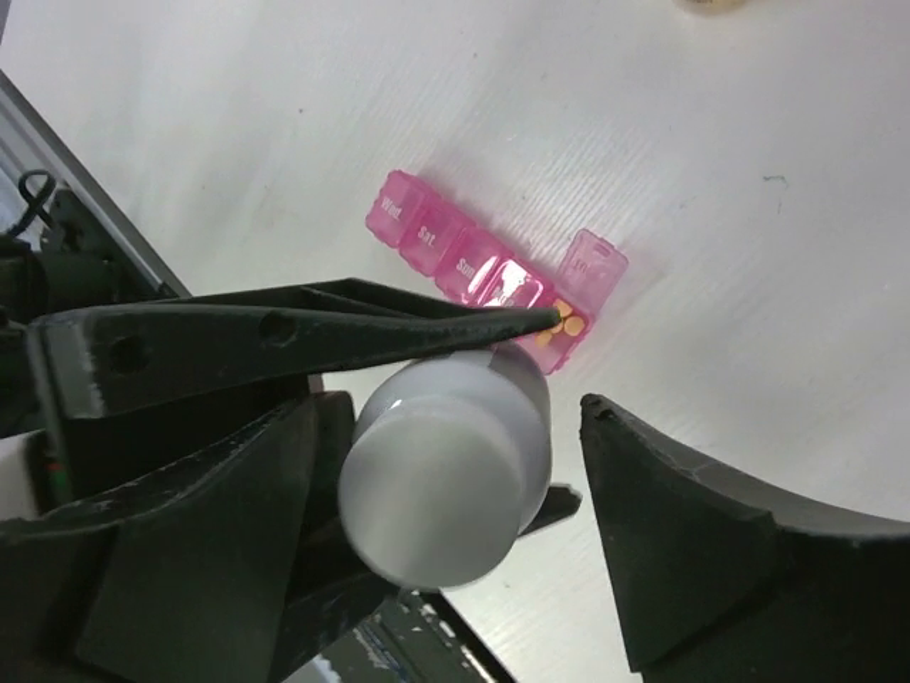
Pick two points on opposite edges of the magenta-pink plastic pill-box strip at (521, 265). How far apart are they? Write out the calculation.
Physical span ≈ 13.4 cm
Opposite edges: (399, 171), (593, 320)
Span in pixels = √((593 − 399)² + (320 − 171)²) = 245 px
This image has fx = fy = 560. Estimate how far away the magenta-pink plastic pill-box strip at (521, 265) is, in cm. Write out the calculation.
Depth = focal length × physical span / span in pixels = 560 × 13.4 / 245 = 30.6 cm
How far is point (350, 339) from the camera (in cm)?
14.0
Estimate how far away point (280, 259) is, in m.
0.387
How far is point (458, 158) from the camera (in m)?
0.314
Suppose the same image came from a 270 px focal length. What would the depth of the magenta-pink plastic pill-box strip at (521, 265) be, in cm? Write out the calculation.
Depth = focal length × physical span / span in pixels = 270 × 13.4 / 245 = 14.8 cm
